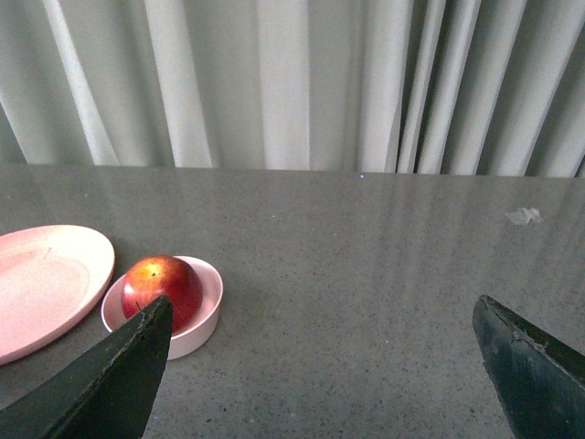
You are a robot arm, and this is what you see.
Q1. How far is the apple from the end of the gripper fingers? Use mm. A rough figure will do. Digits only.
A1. 274

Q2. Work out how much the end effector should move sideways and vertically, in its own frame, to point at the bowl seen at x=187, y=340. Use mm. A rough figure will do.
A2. left by 108, then down by 199

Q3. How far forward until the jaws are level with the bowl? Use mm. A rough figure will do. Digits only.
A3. 167

